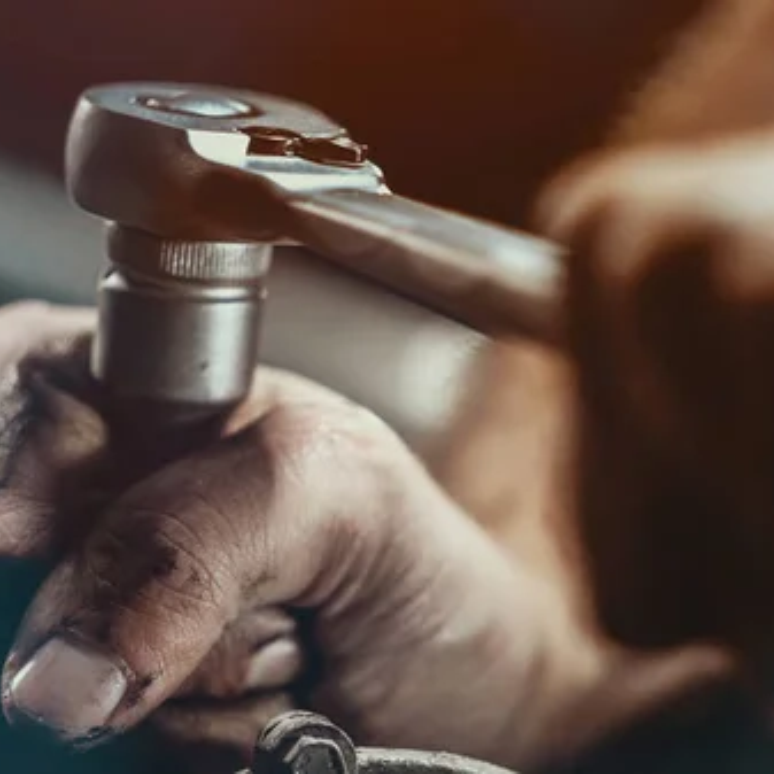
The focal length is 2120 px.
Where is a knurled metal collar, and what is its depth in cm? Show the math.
Position in the image: (187, 258)
Opposite edges: (106, 249), (267, 267)
Size in pixels = sqrt((267 - 106)^2 + (267 - 249)^2) = 162 px
True size ≈ 2.6 cm
Distance = focal length * true size / size in pixels = 2120 * 2.6 / 162 = 34.0 cm
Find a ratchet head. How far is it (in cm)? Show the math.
Position in the image: (205, 159)
Opposite edges: (67, 155), (382, 173)
Size in pixels = sqrt((382 - 67)^2 + (173 - 155)^2) = 316 px
True size ≈ 4.9 cm
Distance = focal length * true size / size in pixels = 2120 * 4.9 / 316 = 32.9 cm
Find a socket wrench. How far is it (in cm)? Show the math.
Position in the image: (226, 230)
Opposite edges: (70, 194), (556, 262)
Size in pixels = sqrt((556 - 70)^2 + (262 - 194)^2) = 491 px
True size ≈ 7.7 cm
Distance = focal length * true size / size in pixels = 2120 * 7.7 / 491 = 33.2 cm
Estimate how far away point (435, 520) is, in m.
0.357
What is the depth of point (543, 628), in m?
0.340
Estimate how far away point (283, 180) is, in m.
0.327
